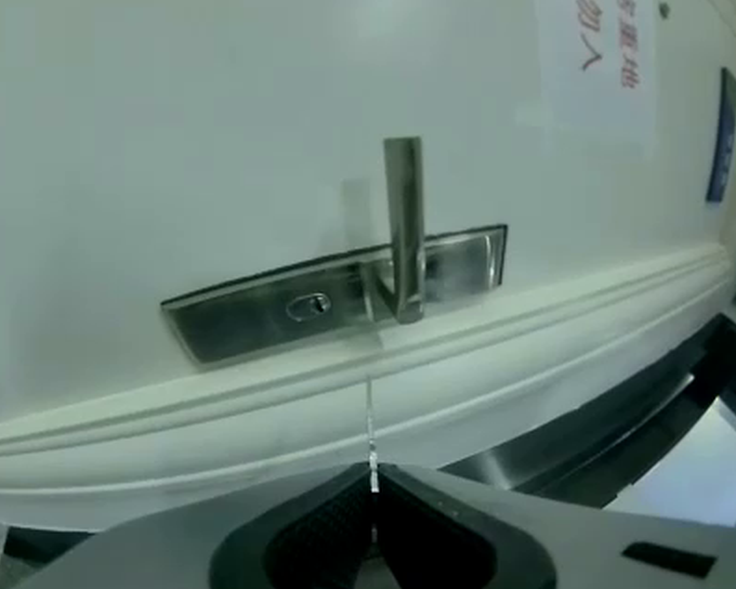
(1) How far back from the lens is the lock plate at (324, 298)? (in cm) Reply in plain English.
Solution: About 23.5 centimetres.
(2) How far back from the lens is point (205, 119)? (in cm) Reply in plain English.
Solution: About 15.9 centimetres.
(3) How far back from the lens is point (283, 145)? (in cm) Reply in plain English.
Solution: About 18.2 centimetres.
(4) How far back from the lens is point (499, 407)? (in cm) Reply in plain English.
Solution: About 35.7 centimetres.
